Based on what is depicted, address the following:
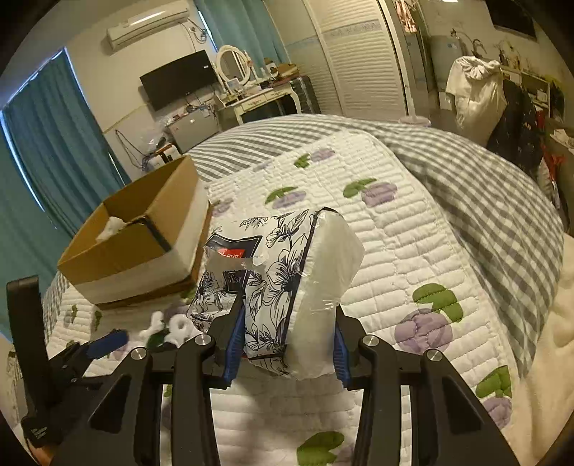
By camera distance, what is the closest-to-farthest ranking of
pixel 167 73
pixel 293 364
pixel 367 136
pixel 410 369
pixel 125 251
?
pixel 410 369 → pixel 293 364 → pixel 125 251 → pixel 367 136 → pixel 167 73

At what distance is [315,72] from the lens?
2.02 meters

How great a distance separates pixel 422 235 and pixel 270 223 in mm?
160

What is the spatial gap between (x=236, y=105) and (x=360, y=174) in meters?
1.94

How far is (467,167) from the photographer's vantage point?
0.20m

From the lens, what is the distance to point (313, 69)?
1997 mm

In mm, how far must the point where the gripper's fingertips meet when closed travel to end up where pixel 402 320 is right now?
97

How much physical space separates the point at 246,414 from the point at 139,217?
19.5 cm

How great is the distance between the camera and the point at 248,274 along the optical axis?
11.5cm

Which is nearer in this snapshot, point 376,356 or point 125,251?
point 376,356

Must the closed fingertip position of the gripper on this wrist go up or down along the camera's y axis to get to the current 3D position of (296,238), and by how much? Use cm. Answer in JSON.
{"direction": "up", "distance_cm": 3.7}

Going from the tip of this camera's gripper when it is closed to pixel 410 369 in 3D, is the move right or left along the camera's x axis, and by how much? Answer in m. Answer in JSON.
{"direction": "right", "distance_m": 0.045}

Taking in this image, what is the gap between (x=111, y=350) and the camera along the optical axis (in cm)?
18.4

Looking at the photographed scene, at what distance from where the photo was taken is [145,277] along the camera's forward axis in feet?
0.72

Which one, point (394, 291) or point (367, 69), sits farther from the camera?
point (367, 69)

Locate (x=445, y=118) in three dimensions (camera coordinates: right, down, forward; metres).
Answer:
(1.870, -1.444, 1.793)

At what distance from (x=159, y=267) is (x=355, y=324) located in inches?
8.44

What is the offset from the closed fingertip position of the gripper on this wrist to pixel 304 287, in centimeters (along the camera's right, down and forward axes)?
(0.6, -1.8, -4.2)

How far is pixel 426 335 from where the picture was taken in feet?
0.44

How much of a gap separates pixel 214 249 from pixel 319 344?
88mm

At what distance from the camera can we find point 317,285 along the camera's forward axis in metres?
0.09

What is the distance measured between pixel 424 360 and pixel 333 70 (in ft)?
8.66

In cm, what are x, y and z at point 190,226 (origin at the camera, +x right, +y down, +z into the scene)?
(-12.2, -1.8, 26.4)

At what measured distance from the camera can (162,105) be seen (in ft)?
5.21

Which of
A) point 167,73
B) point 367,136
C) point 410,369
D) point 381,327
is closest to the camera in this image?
point 410,369

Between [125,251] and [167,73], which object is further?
[167,73]

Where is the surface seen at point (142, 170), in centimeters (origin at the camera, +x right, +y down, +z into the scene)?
(-142.1, -70.0, 177.2)
